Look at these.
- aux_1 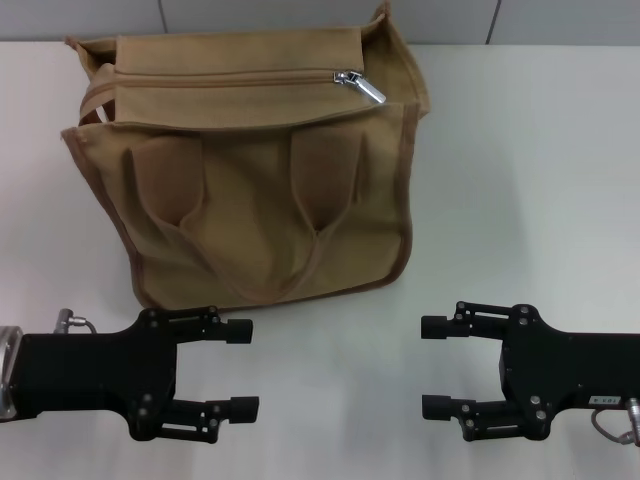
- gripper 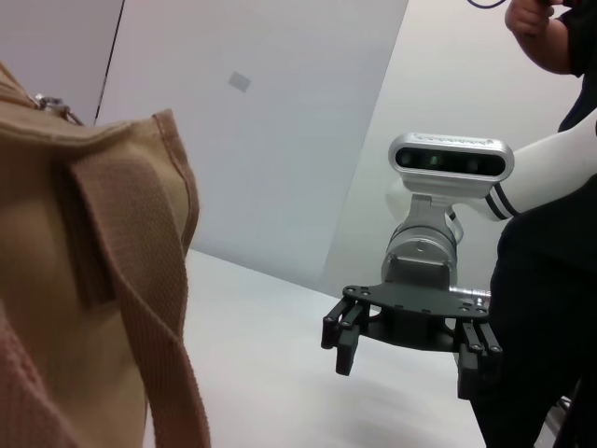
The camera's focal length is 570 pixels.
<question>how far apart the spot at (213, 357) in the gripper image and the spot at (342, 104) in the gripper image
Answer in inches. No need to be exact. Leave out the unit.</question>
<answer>19</answer>
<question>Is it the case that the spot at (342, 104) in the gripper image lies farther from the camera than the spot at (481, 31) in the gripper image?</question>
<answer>Nope.</answer>
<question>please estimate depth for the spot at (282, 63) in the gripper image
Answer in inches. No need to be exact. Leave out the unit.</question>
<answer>34</answer>
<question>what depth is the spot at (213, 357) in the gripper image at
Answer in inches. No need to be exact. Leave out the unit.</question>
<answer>21</answer>
